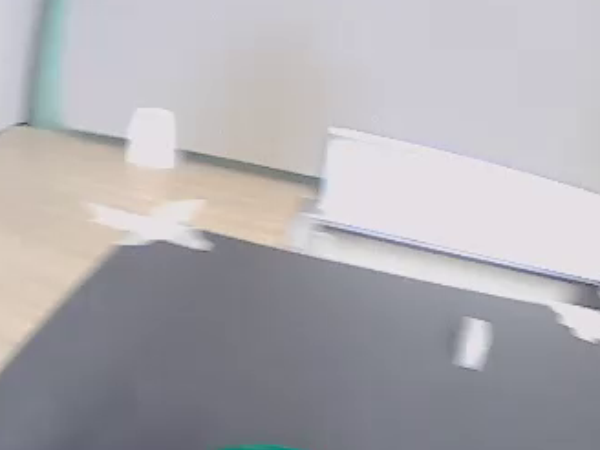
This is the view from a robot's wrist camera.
the surface at <50, 306> distance from lens (cm) = 28.9
the surface at <180, 311> depth value (cm) = 31.8
the surface at <335, 66> depth (cm) = 47.0
